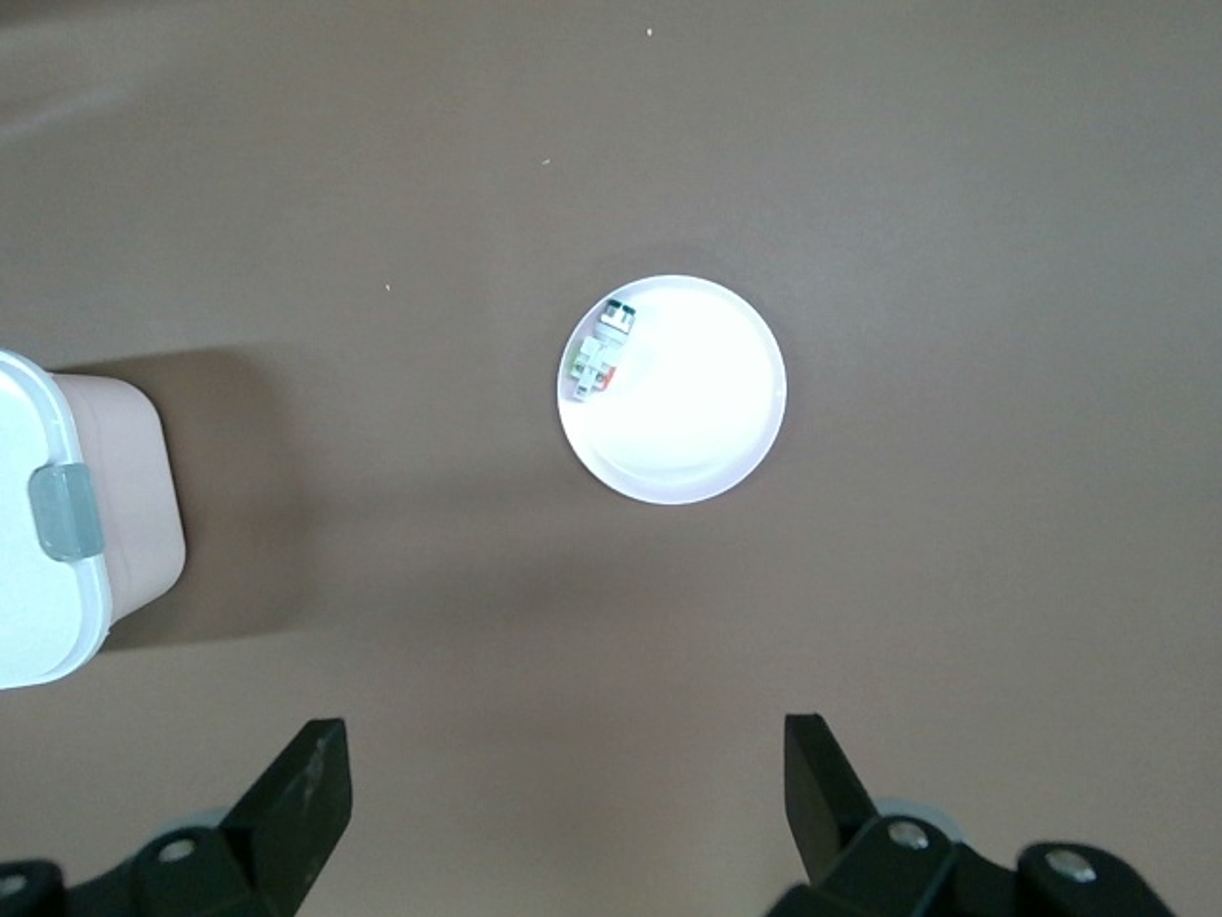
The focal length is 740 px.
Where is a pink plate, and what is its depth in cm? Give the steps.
Location: (673, 394)
Edges: (558, 390), (787, 390)
Apparent size = 787 - 558 = 229 px
Real size ≈ 18.6 cm
Distance from the camera = focal length · real size / apparent size = 740 · 18.6 / 229 = 60.1 cm
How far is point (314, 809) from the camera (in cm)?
13.1
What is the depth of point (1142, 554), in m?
0.60
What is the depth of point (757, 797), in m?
0.65
